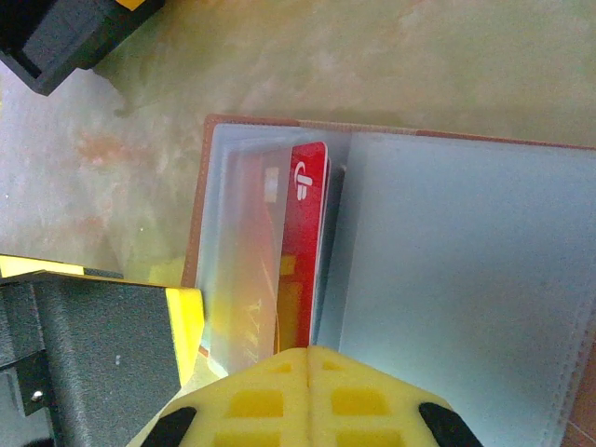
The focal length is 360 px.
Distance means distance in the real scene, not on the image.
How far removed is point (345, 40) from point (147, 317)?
0.378 feet

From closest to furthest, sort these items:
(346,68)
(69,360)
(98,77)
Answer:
1. (69,360)
2. (346,68)
3. (98,77)

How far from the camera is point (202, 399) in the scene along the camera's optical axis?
67mm

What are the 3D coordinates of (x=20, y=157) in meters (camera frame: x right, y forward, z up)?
(-0.281, 0.359, 0.066)

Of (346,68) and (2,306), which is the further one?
(346,68)

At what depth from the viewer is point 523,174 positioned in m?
0.077

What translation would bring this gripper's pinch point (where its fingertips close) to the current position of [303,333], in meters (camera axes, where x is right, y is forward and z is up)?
(-0.001, 0.010, 0.005)

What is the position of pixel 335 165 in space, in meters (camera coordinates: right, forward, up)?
(0.010, 0.107, 0.017)

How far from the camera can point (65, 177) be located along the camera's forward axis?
0.919ft

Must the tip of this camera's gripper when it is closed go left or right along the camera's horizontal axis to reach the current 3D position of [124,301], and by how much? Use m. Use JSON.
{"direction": "left", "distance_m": 0.055}

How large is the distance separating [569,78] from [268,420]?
4.01 inches

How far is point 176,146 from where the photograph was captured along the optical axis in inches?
7.42

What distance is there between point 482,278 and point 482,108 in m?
0.049

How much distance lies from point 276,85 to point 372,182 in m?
0.072

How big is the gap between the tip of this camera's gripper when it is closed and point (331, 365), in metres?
0.014

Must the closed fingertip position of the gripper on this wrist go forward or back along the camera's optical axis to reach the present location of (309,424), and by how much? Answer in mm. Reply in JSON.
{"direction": "back", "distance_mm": 34}

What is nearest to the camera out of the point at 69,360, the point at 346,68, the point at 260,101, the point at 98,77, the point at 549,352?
the point at 549,352

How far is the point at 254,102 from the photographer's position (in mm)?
155

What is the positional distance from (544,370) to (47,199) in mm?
351

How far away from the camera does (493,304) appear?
79 millimetres

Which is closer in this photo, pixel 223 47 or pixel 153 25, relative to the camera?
pixel 223 47

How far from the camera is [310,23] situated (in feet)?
0.455

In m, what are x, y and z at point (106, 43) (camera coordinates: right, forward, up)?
(-0.122, 0.225, 0.114)

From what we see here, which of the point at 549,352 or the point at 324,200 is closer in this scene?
the point at 549,352

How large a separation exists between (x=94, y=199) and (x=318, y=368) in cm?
22.6

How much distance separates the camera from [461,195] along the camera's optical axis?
0.085m

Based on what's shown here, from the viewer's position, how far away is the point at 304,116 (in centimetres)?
13.7
